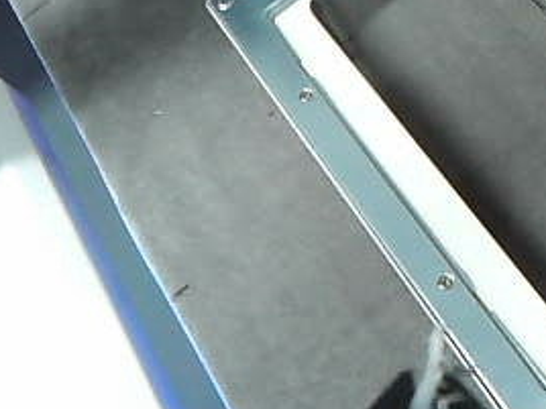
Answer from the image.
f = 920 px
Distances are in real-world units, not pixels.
- direct distance the point at (481,289)–the point at (426,70): 0.140 metres
- sensor-to-point at (506,379) distance: 0.353 metres
- the point at (451,110) camera distance: 0.448 metres
- closer to camera (the point at (498,326) vs the point at (492,119)): the point at (498,326)
- the point at (451,110) / the point at (506,379) distance: 0.151 metres
- depth diff the point at (276,291) - the point at (481,289): 0.081 metres
- the point at (426,70) range from camera: 0.463 metres
- spatial distance the point at (492,119) to the point at (498,326): 0.119 metres
